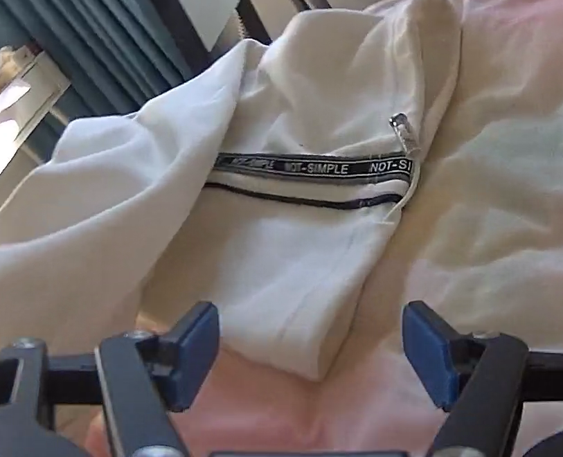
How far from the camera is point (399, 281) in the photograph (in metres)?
0.225

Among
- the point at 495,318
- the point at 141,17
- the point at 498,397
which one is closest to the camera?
the point at 498,397

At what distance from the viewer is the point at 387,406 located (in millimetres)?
189

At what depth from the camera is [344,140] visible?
0.295 meters

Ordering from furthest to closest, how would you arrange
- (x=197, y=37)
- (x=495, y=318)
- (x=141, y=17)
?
(x=141, y=17) > (x=197, y=37) > (x=495, y=318)

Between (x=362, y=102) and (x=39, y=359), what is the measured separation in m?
0.264

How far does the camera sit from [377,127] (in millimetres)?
282

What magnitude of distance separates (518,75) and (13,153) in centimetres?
148.1

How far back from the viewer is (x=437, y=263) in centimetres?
22.2

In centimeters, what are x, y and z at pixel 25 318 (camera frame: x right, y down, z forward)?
(-10.3, 3.8, 18.8)

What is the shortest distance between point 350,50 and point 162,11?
54.3cm

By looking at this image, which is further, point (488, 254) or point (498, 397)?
point (488, 254)

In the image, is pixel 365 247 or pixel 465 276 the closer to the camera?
pixel 465 276

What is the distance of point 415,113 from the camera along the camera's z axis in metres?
0.263

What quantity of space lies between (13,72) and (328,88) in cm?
153.4

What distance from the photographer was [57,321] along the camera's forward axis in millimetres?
198

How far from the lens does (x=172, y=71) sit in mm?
1615

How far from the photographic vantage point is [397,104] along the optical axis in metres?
0.280

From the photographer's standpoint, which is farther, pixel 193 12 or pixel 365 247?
pixel 193 12

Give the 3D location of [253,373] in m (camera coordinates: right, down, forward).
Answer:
(-0.013, 0.066, 0.230)

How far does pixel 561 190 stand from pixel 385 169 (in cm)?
8.9

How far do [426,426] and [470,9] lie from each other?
0.252m

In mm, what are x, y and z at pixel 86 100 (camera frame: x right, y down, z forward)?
(-709, -453, 1740)
